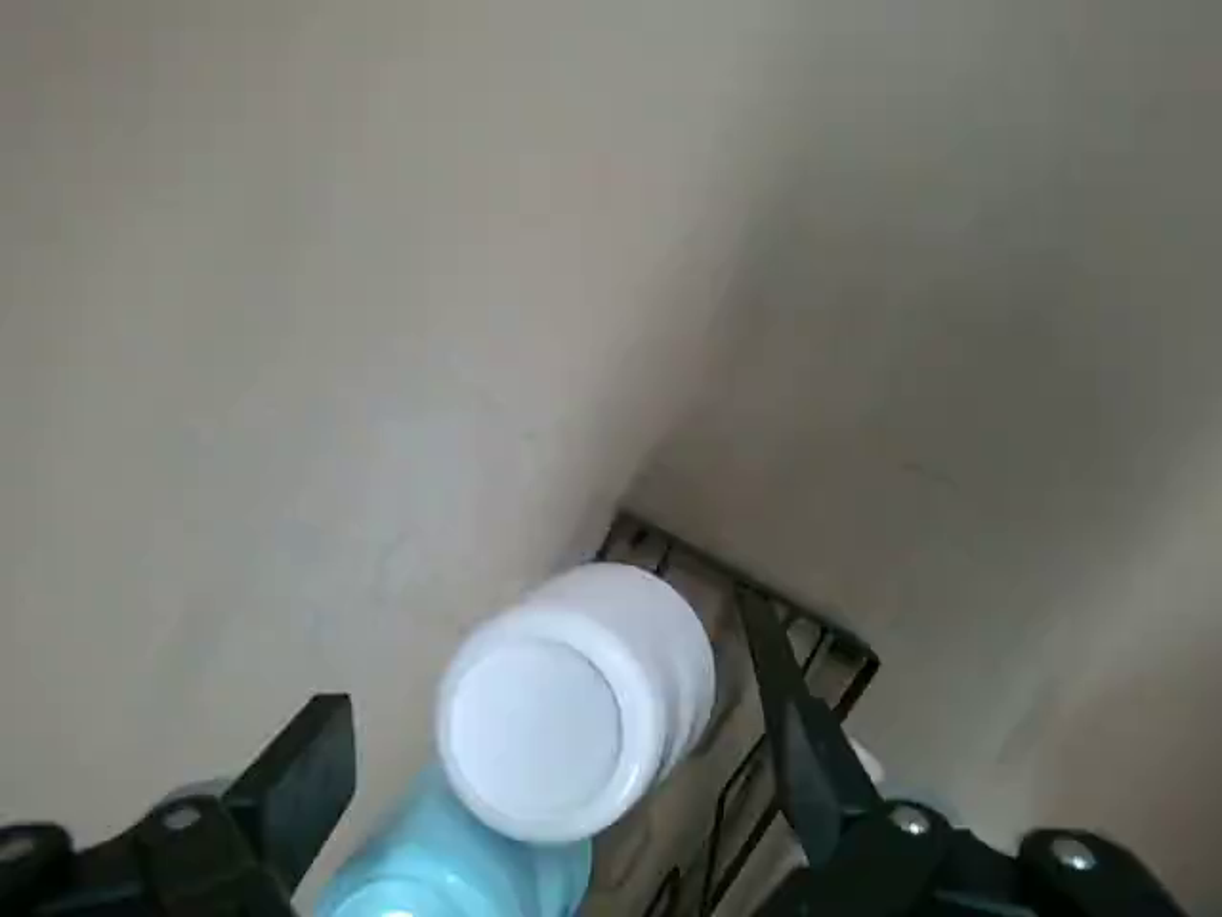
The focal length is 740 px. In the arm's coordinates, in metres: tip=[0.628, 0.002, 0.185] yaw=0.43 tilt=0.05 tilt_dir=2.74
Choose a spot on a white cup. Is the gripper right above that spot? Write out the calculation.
White cup: pixel (573, 700)
Going straight down, the gripper lands at: (584, 671)
Offset right in the image ≈ -0.002 m
Offset up in the image ≈ -0.008 m
Image right, in the arm's axes = (cos(yaw), sin(yaw)) = (cos(0.43), sin(0.43)) = (0.909, 0.417)
Image up, in the arm's axes = (-sin(yaw), cos(yaw)) = (-0.417, 0.909)
Move = offset right · image right + offset up · image up = -0.002 · (0.909, 0.417) + (-0.008) · (-0.417, 0.909) = (0.002, -0.008) m
New position = tip + move = (0.628, 0.002) + (0.002, -0.008) = (0.630, -0.006) m
Length of the move = √(0.002² + (-0.008)²) = 0.008 m
Lined up (within 0.02 m)? 0.008 < 0.02, so yes
